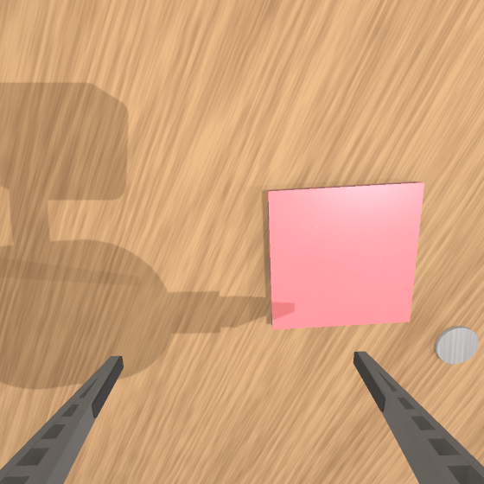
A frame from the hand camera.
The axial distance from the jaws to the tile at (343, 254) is 4.3 cm.
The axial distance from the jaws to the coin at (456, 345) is 4.7 cm.
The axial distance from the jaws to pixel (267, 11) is 4.9 cm.
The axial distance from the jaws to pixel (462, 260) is 4.9 cm.
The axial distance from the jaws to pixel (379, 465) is 4.9 cm.
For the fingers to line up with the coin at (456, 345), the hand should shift 12.1 cm right.
